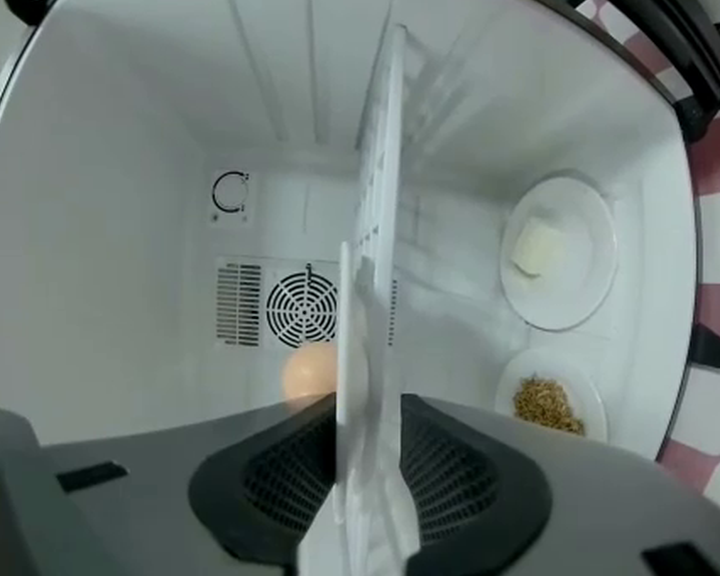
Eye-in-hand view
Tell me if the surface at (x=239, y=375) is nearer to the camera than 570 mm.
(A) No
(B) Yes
B
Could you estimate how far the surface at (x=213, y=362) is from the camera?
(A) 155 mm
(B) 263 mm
B
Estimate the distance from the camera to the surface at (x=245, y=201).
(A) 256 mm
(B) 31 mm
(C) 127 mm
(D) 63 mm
A
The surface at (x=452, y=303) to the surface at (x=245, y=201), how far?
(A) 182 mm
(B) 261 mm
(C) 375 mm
B
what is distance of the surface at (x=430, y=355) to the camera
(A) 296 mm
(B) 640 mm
A
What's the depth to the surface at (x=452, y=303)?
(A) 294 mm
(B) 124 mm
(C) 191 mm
A
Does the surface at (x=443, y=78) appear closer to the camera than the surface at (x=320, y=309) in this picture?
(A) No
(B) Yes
B
